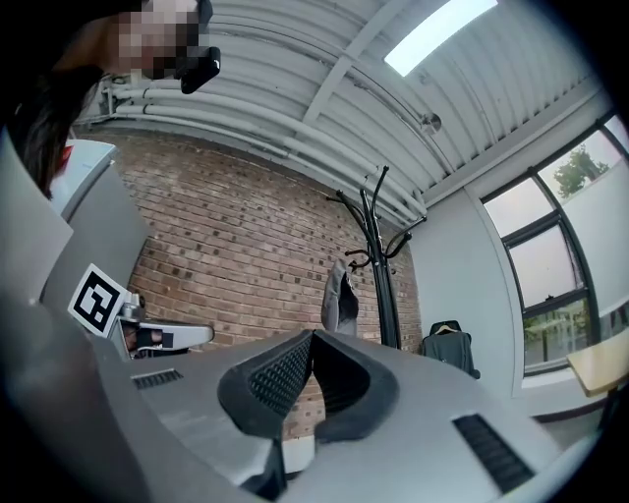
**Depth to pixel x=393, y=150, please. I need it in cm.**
143.0

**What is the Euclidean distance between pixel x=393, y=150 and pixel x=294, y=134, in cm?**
115.1

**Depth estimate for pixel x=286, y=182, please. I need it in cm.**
126.8

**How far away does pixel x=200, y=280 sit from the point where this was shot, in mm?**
688

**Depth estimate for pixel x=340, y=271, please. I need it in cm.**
43.0

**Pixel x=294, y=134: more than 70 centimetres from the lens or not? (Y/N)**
Y.

